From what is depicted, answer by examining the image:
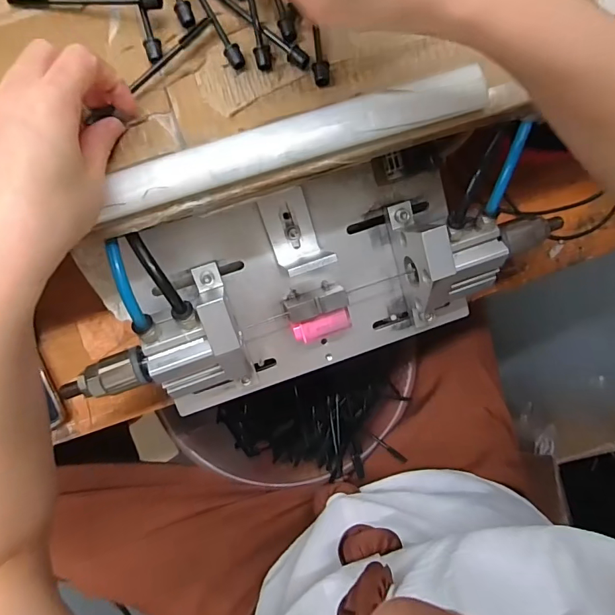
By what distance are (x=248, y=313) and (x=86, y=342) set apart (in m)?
0.155

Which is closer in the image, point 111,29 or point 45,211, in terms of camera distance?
point 45,211

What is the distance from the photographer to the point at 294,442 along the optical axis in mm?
563

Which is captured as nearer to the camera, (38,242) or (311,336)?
(38,242)

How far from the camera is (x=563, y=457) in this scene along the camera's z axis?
0.699 meters

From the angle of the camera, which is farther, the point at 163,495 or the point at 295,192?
the point at 163,495

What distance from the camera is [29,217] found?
0.641 ft

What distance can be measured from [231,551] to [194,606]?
63mm

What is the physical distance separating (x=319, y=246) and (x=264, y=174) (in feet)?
0.343

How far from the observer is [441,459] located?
0.516m

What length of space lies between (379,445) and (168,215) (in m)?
0.415

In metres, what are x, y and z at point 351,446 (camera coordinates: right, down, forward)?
(0.057, 0.181, 0.567)

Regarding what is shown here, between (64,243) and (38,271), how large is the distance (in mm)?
18

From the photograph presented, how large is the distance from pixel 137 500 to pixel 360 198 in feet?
1.313

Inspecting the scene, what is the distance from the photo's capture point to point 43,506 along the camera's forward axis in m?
0.279

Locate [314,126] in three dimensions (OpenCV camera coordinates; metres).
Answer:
(0.004, -0.109, 0.261)

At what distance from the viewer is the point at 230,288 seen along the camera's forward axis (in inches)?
14.30

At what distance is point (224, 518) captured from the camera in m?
0.517

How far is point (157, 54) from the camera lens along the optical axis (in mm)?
269

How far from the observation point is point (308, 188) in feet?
1.165

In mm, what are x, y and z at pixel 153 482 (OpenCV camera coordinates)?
(-176, 200, 497)

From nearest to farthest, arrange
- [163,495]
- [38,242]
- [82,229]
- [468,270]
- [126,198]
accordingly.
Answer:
[38,242]
[82,229]
[126,198]
[468,270]
[163,495]

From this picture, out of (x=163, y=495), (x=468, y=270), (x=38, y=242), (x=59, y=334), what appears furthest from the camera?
(x=163, y=495)
